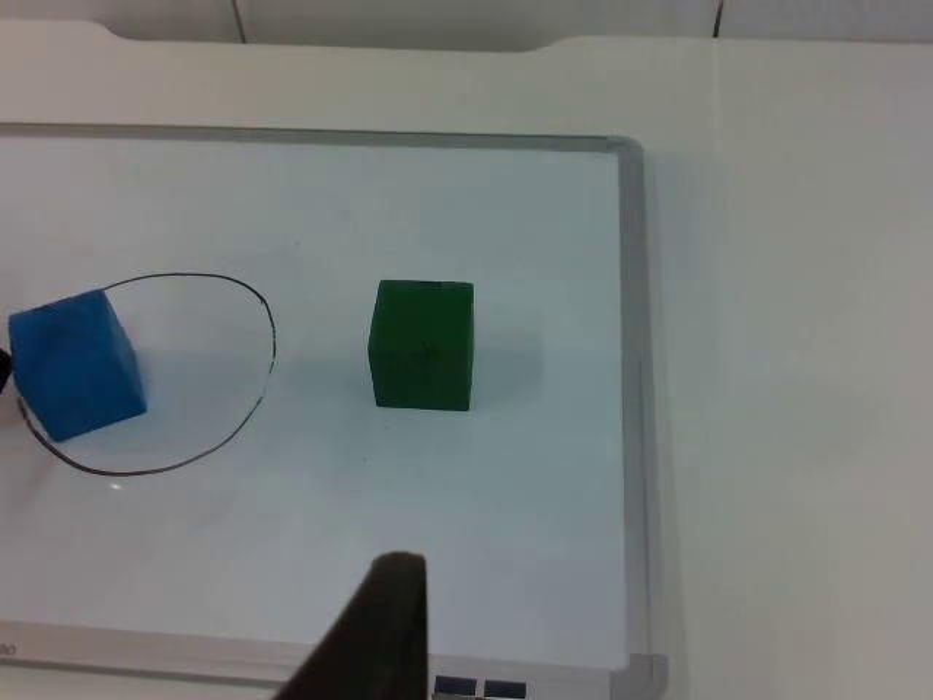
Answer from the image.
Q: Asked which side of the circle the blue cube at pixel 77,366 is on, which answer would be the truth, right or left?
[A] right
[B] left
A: [B] left
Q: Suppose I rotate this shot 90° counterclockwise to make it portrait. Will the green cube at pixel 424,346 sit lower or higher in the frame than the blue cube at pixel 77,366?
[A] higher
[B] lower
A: [A] higher
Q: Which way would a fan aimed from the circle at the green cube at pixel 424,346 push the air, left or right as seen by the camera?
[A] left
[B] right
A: [B] right
